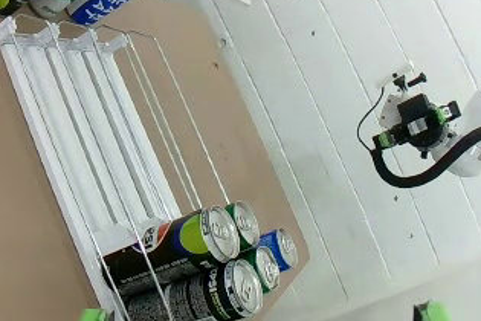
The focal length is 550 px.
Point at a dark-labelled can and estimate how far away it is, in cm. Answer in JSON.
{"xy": [194, 243], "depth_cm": 49.5}
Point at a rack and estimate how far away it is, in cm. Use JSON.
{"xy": [103, 168], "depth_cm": 63.6}
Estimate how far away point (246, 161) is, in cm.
105.0
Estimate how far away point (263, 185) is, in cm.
107.3
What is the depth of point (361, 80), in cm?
189.0
